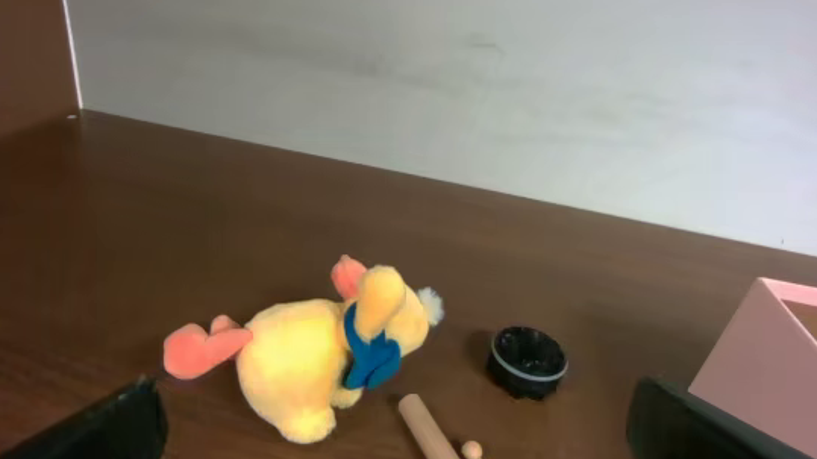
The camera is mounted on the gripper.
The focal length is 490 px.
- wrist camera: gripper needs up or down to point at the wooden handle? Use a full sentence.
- To aim directly at the wooden handle, the end effector must shift, in its own camera frame, down.
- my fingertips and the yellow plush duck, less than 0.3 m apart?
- Yep.
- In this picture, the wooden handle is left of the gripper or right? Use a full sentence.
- To bring the tool in line with the wooden handle, nudge it right.
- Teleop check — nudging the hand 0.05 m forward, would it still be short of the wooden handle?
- Yep.
